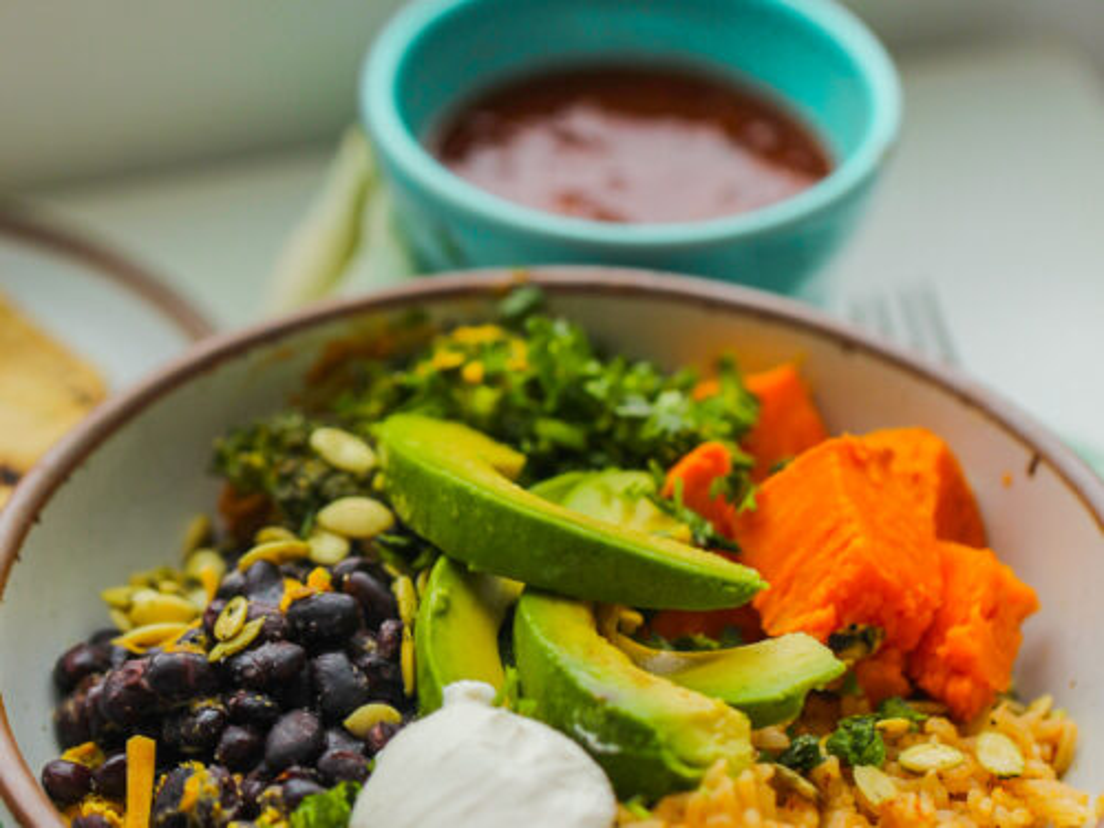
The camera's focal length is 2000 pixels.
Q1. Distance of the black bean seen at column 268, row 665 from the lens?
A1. Depth: 0.32 m.

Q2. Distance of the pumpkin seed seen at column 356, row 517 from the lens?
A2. Depth: 0.36 m.

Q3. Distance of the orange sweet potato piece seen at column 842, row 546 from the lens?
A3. Depth: 0.34 m.

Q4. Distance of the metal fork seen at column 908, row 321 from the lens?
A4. Depth: 0.49 m.

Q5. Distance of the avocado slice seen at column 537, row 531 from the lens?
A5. Depth: 0.33 m.

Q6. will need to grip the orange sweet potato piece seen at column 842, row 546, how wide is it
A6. I'd say 0.03 m.

